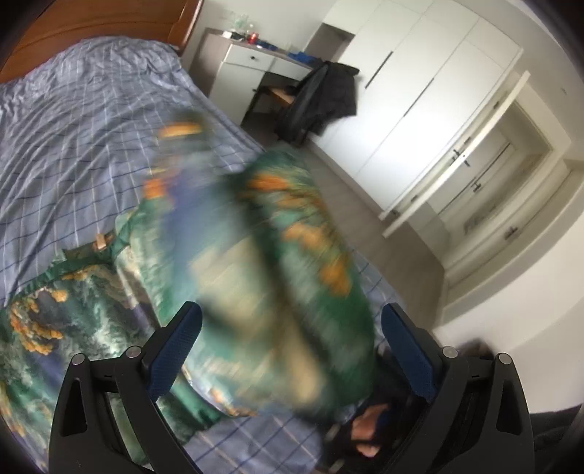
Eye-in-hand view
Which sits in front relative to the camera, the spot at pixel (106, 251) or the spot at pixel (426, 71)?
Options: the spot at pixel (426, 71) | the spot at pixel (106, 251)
the spot at pixel (106, 251)
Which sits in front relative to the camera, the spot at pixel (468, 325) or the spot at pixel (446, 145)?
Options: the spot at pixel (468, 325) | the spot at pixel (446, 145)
the spot at pixel (468, 325)
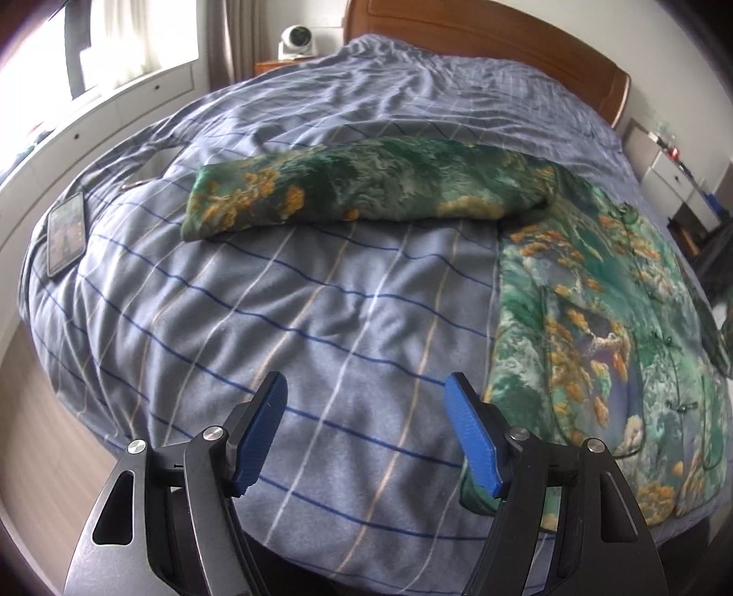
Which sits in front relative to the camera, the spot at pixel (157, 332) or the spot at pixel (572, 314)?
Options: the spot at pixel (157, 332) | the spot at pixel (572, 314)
the spot at pixel (157, 332)
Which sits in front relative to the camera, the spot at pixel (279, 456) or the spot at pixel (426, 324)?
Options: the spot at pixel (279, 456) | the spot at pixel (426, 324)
the spot at pixel (279, 456)
